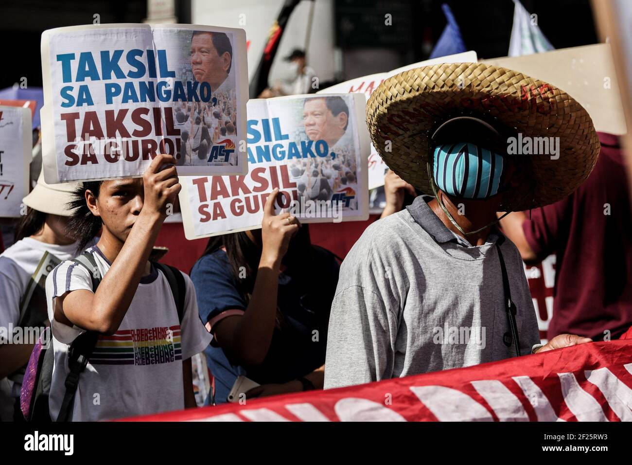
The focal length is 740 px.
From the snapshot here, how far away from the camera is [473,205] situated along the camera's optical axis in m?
2.61

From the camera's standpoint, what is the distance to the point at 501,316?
8.38 feet

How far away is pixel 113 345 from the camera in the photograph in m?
2.51

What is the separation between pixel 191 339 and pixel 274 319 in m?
0.40

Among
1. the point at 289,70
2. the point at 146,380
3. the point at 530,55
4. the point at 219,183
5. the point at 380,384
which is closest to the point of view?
the point at 380,384

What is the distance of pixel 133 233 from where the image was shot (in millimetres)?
2410

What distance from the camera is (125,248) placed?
2.39 meters

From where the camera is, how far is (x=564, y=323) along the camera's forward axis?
3992 millimetres

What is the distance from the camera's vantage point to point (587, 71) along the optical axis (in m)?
4.18

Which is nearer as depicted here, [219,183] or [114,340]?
[114,340]

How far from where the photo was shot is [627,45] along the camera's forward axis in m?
2.50

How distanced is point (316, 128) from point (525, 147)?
3.27 ft

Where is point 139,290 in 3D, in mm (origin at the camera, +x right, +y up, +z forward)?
(-629, -205, 2646)

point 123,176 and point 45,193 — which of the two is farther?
point 45,193

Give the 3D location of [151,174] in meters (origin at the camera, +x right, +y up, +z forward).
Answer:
(-0.56, 0.20, 2.56)

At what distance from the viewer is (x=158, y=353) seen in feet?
8.57

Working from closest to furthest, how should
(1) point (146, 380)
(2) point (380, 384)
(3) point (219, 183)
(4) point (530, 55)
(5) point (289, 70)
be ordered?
(2) point (380, 384) → (1) point (146, 380) → (3) point (219, 183) → (4) point (530, 55) → (5) point (289, 70)

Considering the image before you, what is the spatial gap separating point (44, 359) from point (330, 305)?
1350 mm

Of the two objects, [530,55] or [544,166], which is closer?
[544,166]

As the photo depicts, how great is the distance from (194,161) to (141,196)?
0.23 meters

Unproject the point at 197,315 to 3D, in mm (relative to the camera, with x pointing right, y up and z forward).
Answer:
(-463, -323, 2895)

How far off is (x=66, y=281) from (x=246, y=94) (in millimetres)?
982

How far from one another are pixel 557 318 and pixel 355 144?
1590mm
